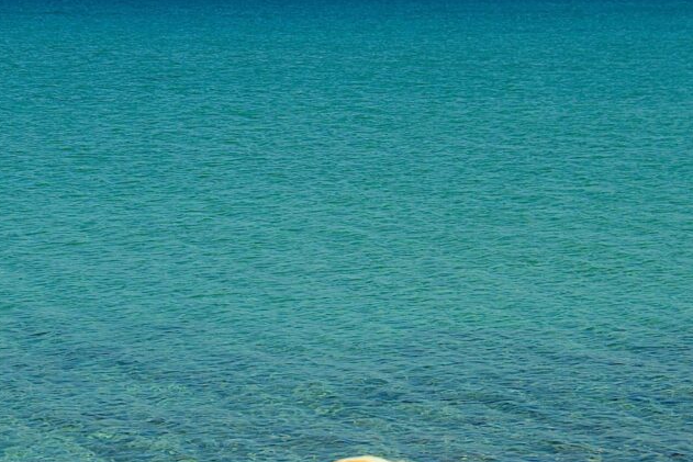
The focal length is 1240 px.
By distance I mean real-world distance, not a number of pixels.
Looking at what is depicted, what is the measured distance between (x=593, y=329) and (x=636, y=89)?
1122 inches

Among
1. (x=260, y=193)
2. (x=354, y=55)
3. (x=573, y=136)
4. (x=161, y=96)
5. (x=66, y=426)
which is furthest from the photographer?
(x=354, y=55)

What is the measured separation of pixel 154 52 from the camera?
2241 inches

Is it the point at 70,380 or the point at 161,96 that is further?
the point at 161,96

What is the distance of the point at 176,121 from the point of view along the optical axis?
35023 millimetres

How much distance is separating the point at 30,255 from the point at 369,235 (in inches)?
224

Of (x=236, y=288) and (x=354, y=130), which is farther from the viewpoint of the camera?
(x=354, y=130)

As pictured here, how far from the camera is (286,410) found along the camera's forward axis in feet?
41.0

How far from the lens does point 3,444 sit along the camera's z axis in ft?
37.8

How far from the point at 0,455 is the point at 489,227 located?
39.2 feet

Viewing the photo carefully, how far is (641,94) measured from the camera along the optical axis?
40.8 meters

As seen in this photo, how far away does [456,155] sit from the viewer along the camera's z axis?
2969 centimetres

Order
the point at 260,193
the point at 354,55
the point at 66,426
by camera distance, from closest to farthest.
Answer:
the point at 66,426 → the point at 260,193 → the point at 354,55

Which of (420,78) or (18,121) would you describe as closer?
(18,121)

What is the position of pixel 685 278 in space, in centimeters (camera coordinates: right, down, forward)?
(480, 67, 1782)

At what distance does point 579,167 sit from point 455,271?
10190 millimetres

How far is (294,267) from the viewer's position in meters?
18.9

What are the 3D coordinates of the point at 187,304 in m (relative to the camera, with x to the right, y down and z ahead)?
(-2.12, 0.98, 16.47)

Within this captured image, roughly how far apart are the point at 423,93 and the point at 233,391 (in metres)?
29.5

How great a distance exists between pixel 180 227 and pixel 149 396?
917cm

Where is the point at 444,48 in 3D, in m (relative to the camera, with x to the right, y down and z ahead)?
(4.67, -8.74, 59.90)

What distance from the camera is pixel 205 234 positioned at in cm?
2121

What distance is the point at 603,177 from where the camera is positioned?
2649 centimetres
